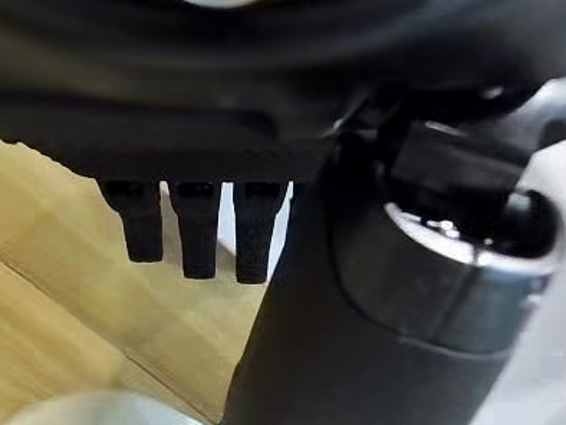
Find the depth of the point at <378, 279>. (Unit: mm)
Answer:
62 mm
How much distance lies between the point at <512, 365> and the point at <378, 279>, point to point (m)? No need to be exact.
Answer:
0.30 m
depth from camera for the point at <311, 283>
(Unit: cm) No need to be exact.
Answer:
7 cm
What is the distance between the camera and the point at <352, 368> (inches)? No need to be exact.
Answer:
3 in
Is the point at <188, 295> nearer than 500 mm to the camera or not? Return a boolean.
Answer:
true
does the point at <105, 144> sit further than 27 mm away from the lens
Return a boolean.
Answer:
true
